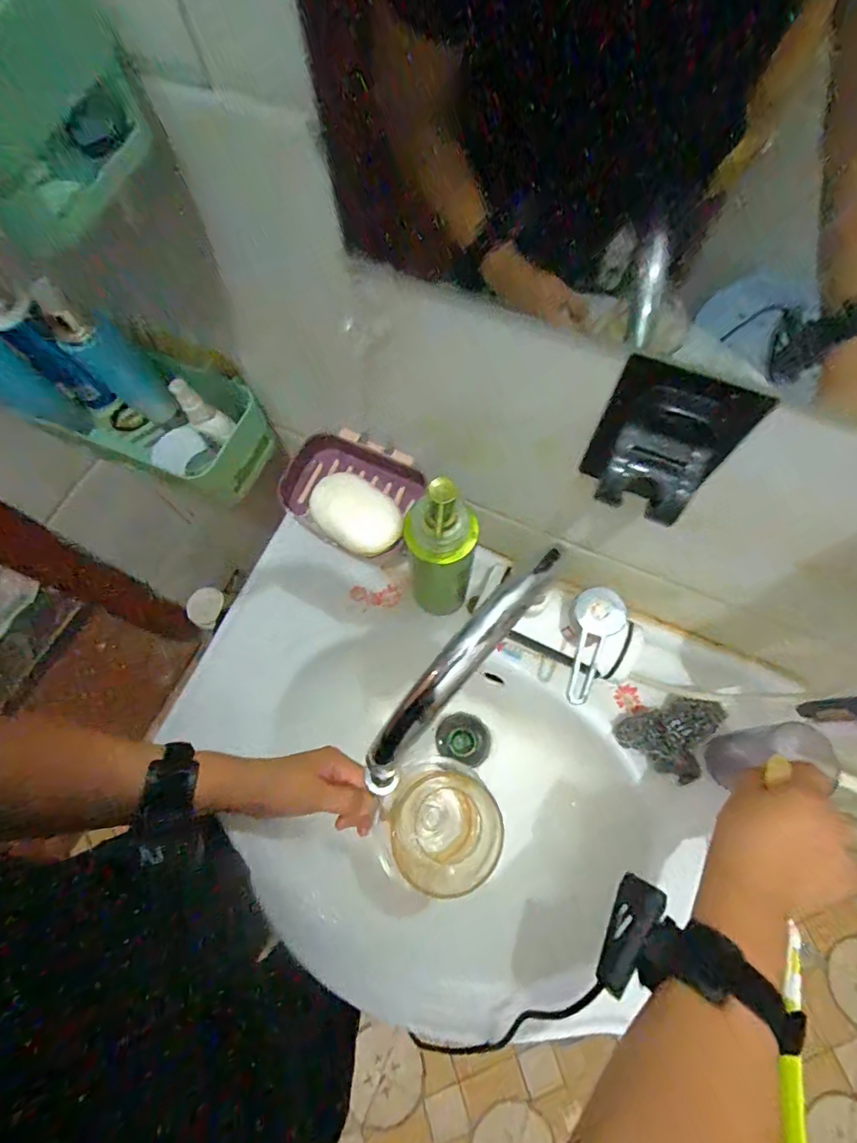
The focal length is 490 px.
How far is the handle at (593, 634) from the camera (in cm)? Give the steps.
Edge pixels: (588, 588), (582, 705)
Actual size ~ 9.6 cm
Size in the image = sqrt((588 - 582)**2 + (705 - 588)**2) = 117 px
Depth = focal length * actual size / size in the image = 490 * 9.6 / 117 = 40.2 cm
